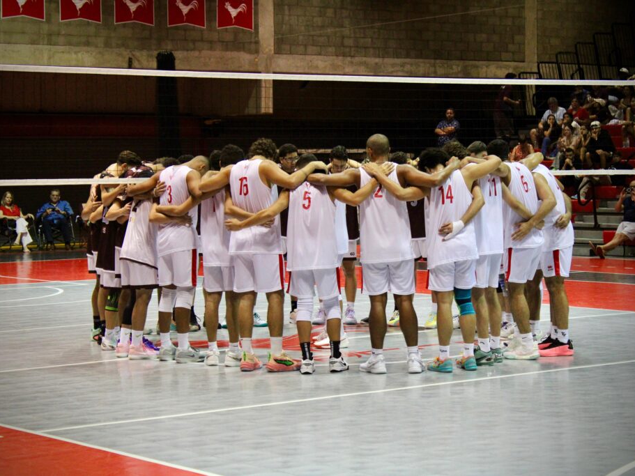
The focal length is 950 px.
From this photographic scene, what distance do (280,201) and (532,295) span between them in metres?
2.76

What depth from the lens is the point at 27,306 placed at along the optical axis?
13.5 m

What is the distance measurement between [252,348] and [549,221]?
3237 mm

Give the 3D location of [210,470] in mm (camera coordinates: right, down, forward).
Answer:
(-601, 1313, 5359)

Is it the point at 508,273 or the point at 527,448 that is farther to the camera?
the point at 508,273

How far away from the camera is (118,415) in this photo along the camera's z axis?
6.79m

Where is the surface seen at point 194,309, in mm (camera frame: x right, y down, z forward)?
(-1685, 976, 13050)

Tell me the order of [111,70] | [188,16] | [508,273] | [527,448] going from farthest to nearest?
[188,16]
[111,70]
[508,273]
[527,448]

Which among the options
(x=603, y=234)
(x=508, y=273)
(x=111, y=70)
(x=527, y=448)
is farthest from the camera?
(x=603, y=234)

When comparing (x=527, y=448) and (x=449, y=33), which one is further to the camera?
(x=449, y=33)

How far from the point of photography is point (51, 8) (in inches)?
920

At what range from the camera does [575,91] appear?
2368cm

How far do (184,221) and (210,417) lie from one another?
108 inches

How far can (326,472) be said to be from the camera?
17.4 ft

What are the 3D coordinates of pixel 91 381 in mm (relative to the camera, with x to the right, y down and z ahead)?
(-1925, 1224, 8095)

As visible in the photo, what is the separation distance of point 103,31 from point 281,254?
55.9 ft

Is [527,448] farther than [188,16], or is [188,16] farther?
[188,16]

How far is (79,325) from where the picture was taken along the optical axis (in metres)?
11.6

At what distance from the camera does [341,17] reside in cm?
2649

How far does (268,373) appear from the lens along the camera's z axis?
839cm

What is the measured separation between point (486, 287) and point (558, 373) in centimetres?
100

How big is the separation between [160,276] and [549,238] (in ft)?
12.3

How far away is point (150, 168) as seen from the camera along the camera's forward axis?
1007 cm
